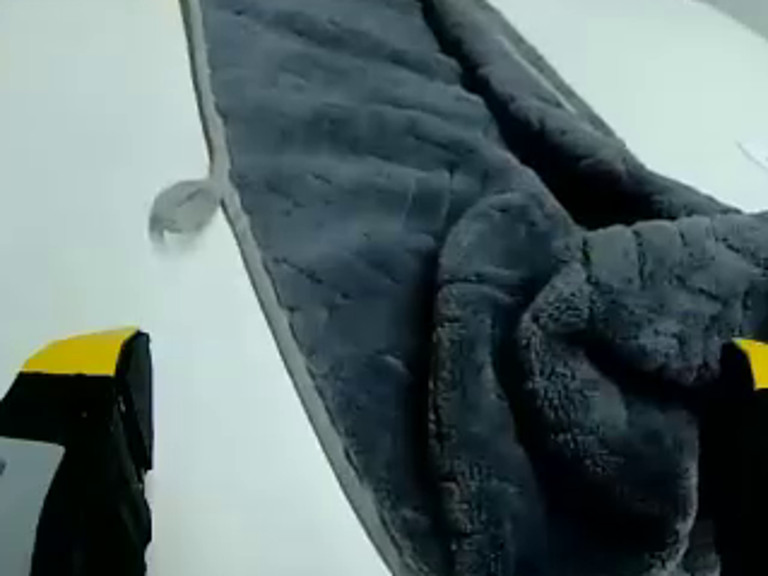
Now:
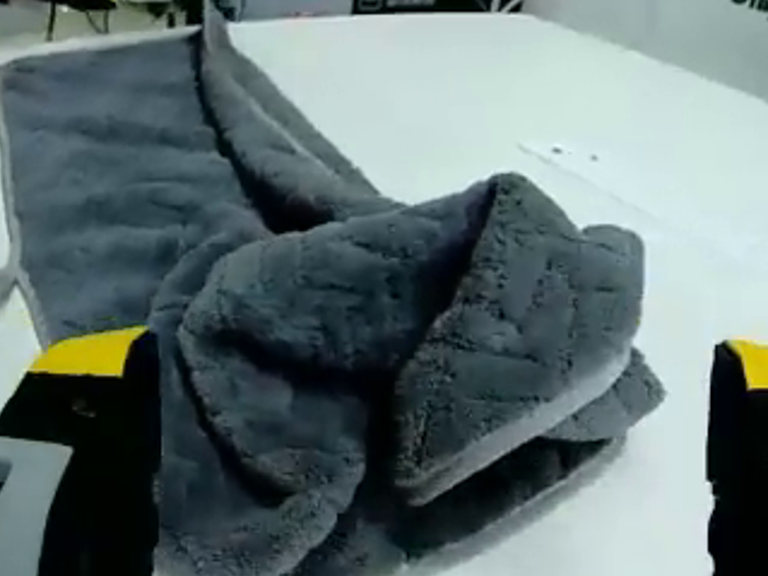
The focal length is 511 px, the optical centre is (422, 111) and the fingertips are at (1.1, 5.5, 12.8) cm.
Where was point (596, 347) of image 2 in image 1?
out of view
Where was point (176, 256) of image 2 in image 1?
[449, 210]
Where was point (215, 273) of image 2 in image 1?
[570, 255]
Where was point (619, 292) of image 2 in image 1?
out of view
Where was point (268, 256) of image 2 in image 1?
[647, 247]
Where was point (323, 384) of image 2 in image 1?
[656, 398]
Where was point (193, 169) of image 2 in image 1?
[442, 103]
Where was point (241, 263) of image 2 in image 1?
[614, 250]
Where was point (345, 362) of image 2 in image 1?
[688, 375]
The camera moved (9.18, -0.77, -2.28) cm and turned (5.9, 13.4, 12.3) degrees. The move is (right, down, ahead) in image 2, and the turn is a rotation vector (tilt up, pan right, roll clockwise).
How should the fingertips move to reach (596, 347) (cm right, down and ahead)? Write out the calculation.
In image 1: out of view, so can't triangulate
Estimated depth ≈ 13.4 cm
Right of the camera ≈ 5.2 cm
Down from the camera ≈ 7.0 cm
From the fingertips = (right, down, depth) - fingertips = (5.2, 7.0, 13.4) - (1.1, 5.5, 12.8) = (4.1, 1.5, 0.6) cm
Between the fingers? maybe
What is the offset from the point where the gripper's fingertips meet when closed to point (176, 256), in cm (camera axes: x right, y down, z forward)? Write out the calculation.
In image 1: (449, 210)
Lens distortion: too large to triangulate
Estimated depth ≈ 22.0 cm
Right of the camera ≈ -11.9 cm
Down from the camera ≈ 7.1 cm
From the fingertips = (right, down, depth) - fingertips = (-11.9, 7.1, 22.0) - (1.1, 5.5, 12.8) = (-13.0, 1.6, 9.2) cm
Between the fingers? no
